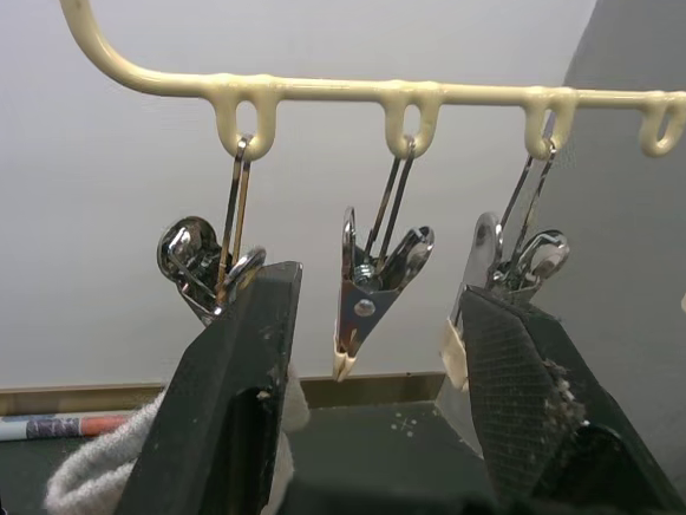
### How far off is point (283,376) from point (280,409)? I need it in mm. Answer in JSON.
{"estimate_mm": 5}

### Estimate depth: point (601,478). I need it in mm. Answer in JSON.
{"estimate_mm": 63}

### Find the depth of point (505,340). I need it in mm. Answer in JSON.
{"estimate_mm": 82}

### Can you tell me whether point (283,376) or point (464,319) is closer to the camera? Answer in JSON.
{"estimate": "point (283,376)"}

### Give the depth of point (34,417) relative to the camera. I need it in mm. Answer in JSON.
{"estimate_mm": 890}

### Point (280,409) — depth? I need it in mm. Answer in JSON.
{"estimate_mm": 66}

### camera to point (544,99) distance pls
I need it in mm. Answer in JSON.
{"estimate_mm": 182}

### Tell me how far it is between point (464,319) and point (601,478). I need it in mm. Answer in JSON.
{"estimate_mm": 45}

